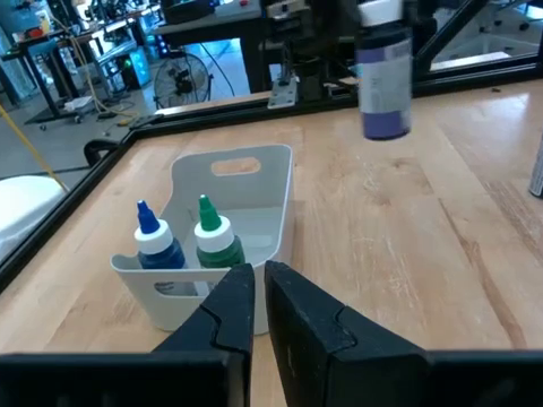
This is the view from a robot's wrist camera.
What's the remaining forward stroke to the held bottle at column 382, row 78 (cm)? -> The gripper's remaining advance to be level with the held bottle at column 382, row 78 is 17.8 cm.
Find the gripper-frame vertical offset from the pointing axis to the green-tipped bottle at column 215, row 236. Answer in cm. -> The up/down move of the end effector in its own frame that lines it up with the green-tipped bottle at column 215, row 236 is 5.3 cm down.
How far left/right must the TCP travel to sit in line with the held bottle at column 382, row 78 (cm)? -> The lateral move that lines the hand up with the held bottle at column 382, row 78 is 10.4 cm to the right.
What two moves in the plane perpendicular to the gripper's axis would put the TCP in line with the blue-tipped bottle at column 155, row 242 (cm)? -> In gripper coordinates, pointing the fingers straight at the blue-tipped bottle at column 155, row 242 calls for a shift of 6.1 cm to the left and 6.4 cm down.
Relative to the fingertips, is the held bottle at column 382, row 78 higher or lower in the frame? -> The held bottle at column 382, row 78 is higher in the frame.
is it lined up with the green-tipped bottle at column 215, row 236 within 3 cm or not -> No.
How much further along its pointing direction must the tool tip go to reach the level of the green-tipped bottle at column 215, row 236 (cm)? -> To be level with the green-tipped bottle at column 215, row 236, the gripper must still advance 14.2 cm.
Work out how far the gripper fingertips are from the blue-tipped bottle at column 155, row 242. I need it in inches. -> The blue-tipped bottle at column 155, row 242 sits 7.1 in from the gripper's fingertips.
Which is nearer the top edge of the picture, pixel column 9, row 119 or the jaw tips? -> Pixel column 9, row 119 is nearer the top of the picture than the jaw tips.
